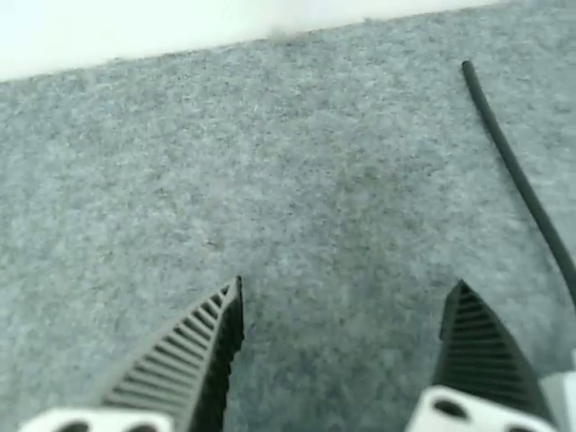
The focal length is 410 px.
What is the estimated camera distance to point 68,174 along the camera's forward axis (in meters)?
0.16

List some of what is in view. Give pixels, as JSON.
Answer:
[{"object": "cord", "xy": [517, 172]}]

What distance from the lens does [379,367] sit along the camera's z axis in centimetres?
12.3

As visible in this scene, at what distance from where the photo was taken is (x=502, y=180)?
0.16 m

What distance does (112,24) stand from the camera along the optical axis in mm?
184

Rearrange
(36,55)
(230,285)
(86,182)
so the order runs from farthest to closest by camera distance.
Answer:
(36,55)
(86,182)
(230,285)

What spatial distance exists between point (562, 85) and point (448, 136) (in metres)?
0.06

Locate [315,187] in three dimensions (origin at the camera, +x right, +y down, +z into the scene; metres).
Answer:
(0.011, -0.011, 0.156)

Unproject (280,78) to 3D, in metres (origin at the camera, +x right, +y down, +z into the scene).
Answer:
(-0.003, -0.063, 0.187)

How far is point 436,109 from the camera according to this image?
0.17 meters

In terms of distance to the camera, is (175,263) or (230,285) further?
(175,263)

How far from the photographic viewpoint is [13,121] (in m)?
0.18

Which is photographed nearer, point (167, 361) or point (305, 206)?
point (167, 361)

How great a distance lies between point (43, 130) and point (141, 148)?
45 mm

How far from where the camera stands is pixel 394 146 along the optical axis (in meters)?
0.17

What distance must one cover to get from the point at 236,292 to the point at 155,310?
0.04 m

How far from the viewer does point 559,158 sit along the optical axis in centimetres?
16.0

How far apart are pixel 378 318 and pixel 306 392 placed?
1.27 inches
